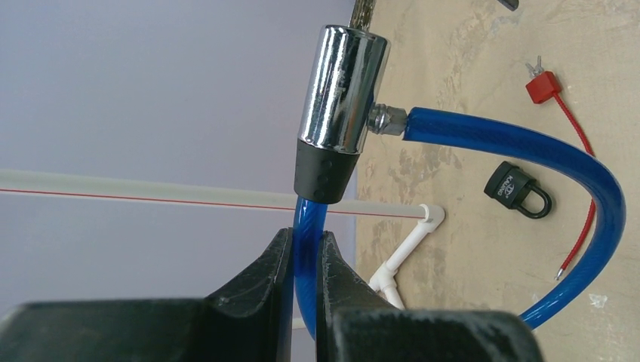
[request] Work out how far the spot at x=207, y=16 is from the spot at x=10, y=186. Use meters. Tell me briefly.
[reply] Between the spot at x=207, y=16 and the spot at x=10, y=186, the distance is 0.612 m.
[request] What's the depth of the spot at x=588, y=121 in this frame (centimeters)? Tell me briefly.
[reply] The range from the camera to the spot at x=588, y=121 is 39.9 cm.
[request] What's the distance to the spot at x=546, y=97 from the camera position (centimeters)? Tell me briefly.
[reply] Along the camera's viewing axis, the spot at x=546, y=97 is 43.8 cm out.
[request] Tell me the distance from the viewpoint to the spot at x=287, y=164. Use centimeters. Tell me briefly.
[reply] Looking through the camera, the spot at x=287, y=164 is about 81.9 cm away.
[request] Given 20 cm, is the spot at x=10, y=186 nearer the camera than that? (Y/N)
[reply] N
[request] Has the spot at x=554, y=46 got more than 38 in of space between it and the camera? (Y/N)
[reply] N
